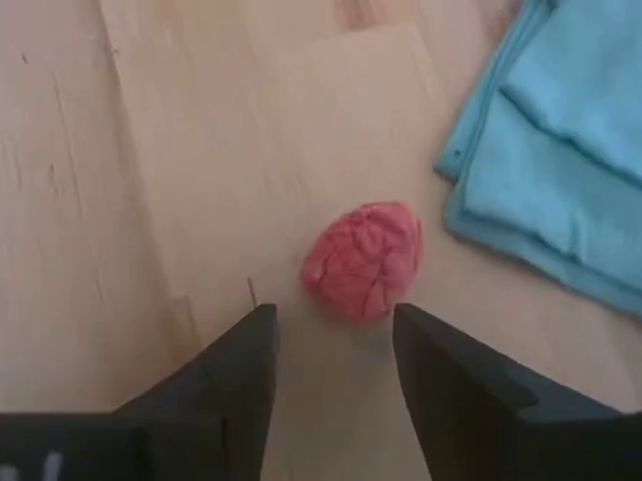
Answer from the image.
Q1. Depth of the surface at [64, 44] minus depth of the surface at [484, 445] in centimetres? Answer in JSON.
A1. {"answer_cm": 5.3}

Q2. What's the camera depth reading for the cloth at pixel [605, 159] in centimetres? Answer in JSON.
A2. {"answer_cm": 12.2}

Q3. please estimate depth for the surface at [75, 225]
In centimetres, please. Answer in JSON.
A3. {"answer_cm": 10.9}

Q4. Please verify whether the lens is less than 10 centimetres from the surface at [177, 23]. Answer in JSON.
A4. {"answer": false}

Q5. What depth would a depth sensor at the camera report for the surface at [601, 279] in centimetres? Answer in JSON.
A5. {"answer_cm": 11.9}

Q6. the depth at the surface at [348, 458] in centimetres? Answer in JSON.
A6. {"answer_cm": 10.4}

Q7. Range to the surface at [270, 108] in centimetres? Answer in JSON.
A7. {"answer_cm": 12.3}

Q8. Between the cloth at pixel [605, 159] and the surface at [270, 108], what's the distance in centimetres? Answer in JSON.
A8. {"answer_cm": 9.4}

